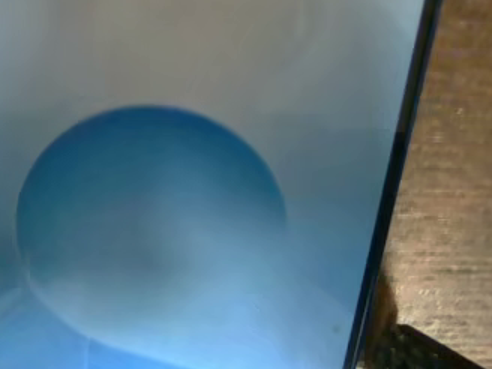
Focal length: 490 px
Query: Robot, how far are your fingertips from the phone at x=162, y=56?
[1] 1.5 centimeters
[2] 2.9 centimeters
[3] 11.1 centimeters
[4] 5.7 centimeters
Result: 4
